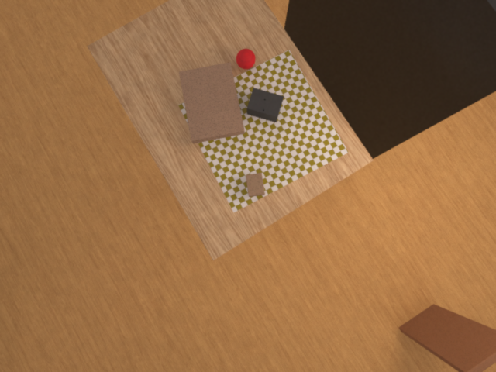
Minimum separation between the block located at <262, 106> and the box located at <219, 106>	2.1 cm
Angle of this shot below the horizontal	83°
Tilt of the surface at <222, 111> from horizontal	0°
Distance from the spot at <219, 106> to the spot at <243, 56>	18.2 cm
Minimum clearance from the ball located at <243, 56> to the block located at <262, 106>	8.2 cm
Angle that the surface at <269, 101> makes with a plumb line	89°
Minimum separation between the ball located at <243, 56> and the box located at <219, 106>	2.1 cm
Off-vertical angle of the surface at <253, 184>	90°
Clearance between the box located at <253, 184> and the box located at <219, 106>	14.6 cm
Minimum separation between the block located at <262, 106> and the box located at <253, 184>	18.7 cm
